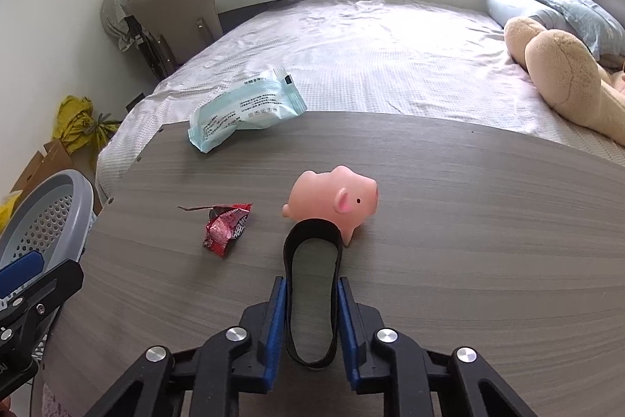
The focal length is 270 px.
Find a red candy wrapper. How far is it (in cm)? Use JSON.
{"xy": [225, 224], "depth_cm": 15.1}
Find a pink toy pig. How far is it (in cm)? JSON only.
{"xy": [340, 197], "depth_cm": 12.4}
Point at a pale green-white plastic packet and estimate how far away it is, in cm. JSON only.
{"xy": [266, 99], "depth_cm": 20.1}
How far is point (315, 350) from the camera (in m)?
0.12
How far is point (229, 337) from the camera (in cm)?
7.5
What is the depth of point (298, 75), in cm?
48.2
